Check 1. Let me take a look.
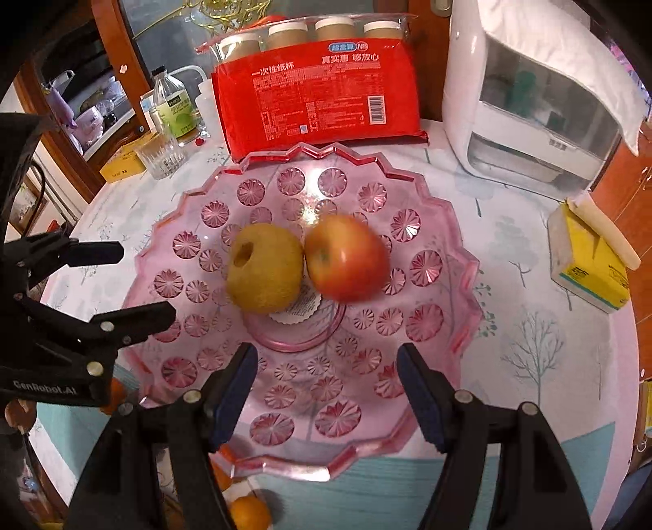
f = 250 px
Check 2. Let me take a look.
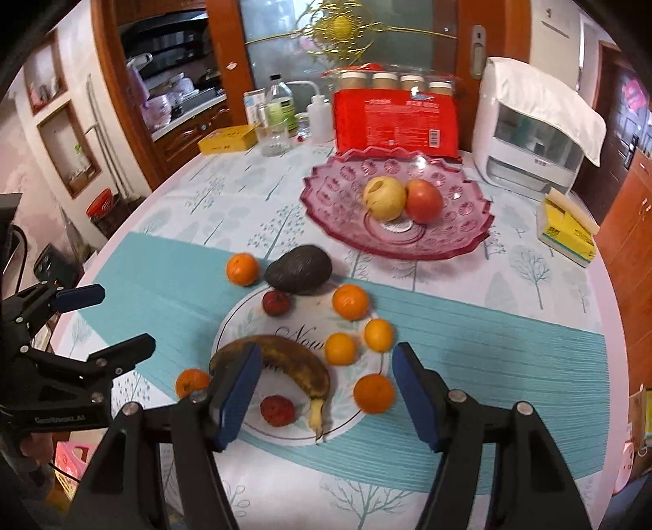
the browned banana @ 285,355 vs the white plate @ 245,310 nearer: The browned banana.
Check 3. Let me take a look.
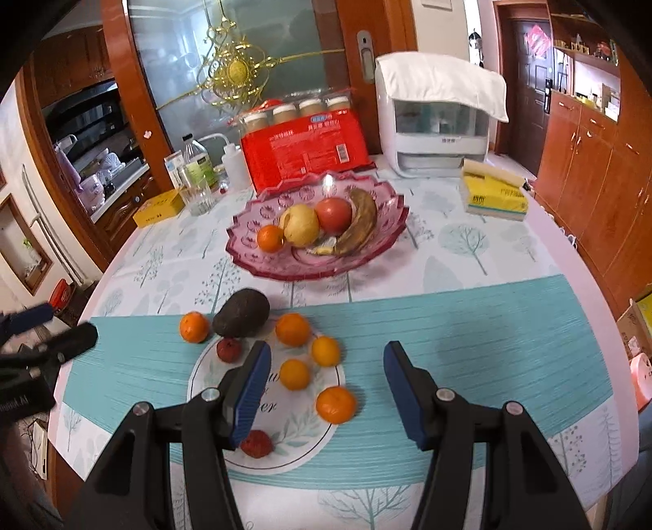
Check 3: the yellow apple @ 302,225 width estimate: 2 inches.
